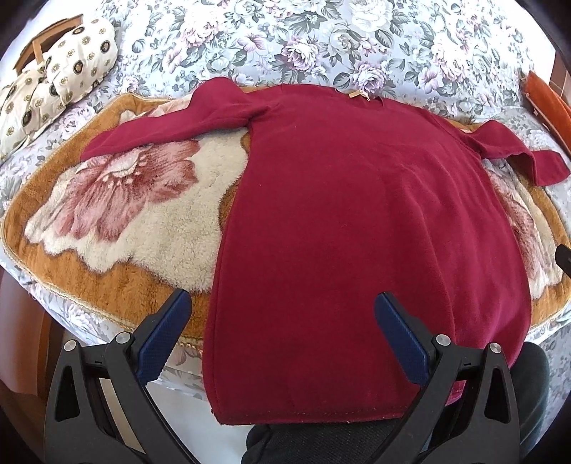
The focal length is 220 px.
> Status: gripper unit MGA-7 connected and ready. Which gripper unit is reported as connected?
Unit MGA-7
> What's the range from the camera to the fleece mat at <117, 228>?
18.1 centimetres.
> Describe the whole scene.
A dark red long-sleeved garment is spread out on a fuzzy brown and cream mat with a flower pattern, which lies over floral fabric on what looks like a sofa. Cushions are partly visible at the upper left and right edges. Dark gripper fingers reach in from the bottom, and someone's dark-clothed legs seem to be at the lower right.
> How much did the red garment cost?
The photo doesn't show what the red garment cost.
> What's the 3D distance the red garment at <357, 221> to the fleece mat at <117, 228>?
23.1 centimetres.
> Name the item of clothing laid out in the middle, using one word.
Top
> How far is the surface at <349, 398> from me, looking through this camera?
9.9 centimetres.
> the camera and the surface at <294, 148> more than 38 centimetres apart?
No.
